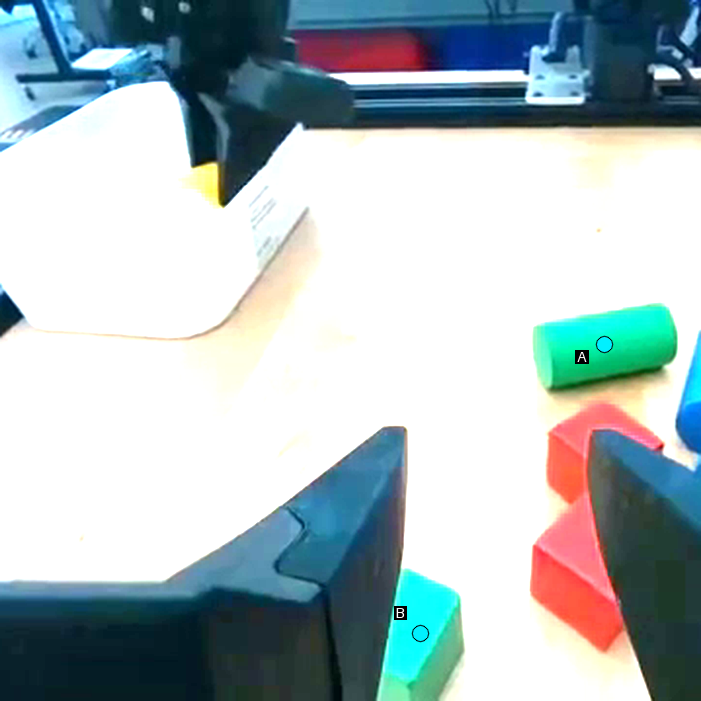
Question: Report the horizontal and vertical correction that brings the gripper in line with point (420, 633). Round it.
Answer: left: 1 in; down: 3 in

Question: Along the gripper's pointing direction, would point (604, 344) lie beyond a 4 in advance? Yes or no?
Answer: yes

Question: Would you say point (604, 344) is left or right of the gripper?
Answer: right

